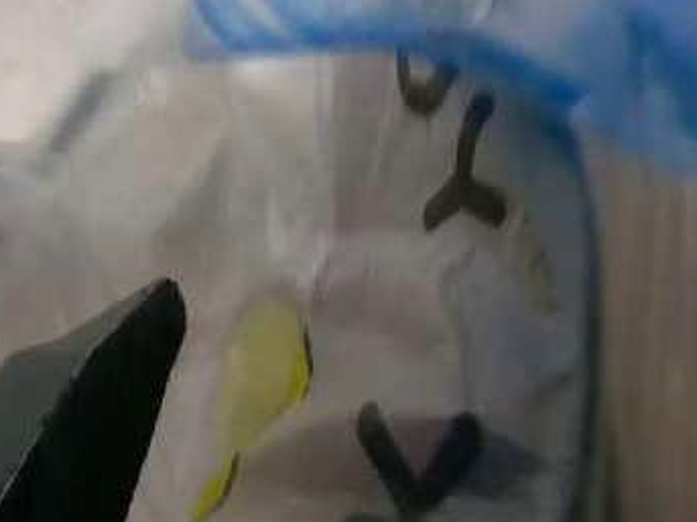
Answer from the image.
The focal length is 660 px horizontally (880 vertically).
By how much does the camera's distance to the spot at (33, 11) exceed its distance to the spot at (53, 439)?
A) 0.450 m
B) 0.214 m

A

How much distance separates the camera from the spot at (3, 429)?
A) 0.079 m
B) 0.127 m

A

From where this photo was taken, how far away is the spot at (31, 382)?
A) 0.056 m
B) 0.086 m
C) 0.134 m
D) 0.036 m

B

The spot at (108, 390) and the spot at (15, 43): which one is nearer to the camera?
A) the spot at (15, 43)
B) the spot at (108, 390)

B

